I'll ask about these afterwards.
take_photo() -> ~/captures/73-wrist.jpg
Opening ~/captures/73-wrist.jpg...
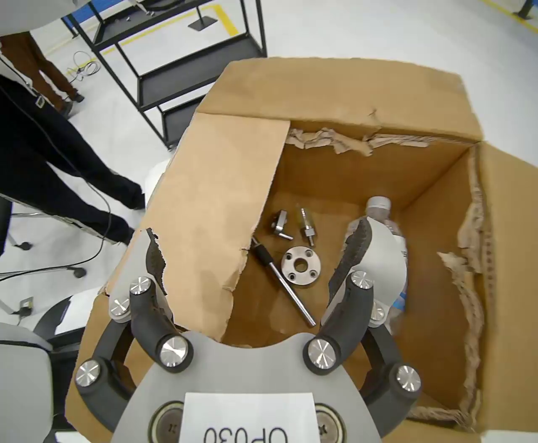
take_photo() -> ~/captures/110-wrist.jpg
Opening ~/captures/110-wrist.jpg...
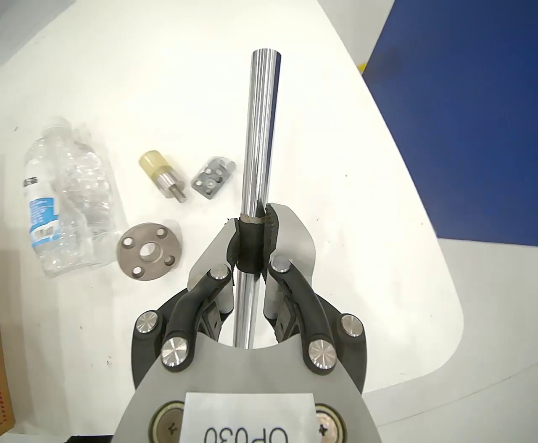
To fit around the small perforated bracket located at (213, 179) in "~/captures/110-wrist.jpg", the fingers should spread 3 cm.
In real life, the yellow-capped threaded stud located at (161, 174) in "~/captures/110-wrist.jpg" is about 6 cm long.
